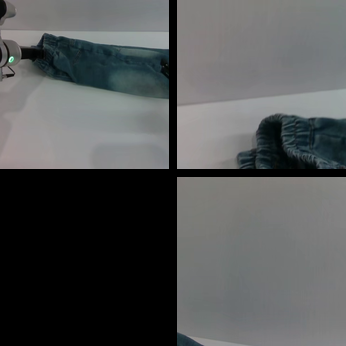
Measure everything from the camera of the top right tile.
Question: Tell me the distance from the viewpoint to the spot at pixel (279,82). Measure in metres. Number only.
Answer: 0.346

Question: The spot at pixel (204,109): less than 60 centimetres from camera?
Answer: yes

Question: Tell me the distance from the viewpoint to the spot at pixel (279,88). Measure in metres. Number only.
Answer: 0.352

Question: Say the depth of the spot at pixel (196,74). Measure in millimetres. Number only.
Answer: 300

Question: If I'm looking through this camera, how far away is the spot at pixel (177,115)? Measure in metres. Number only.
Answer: 0.312

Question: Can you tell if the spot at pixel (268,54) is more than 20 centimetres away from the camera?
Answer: yes

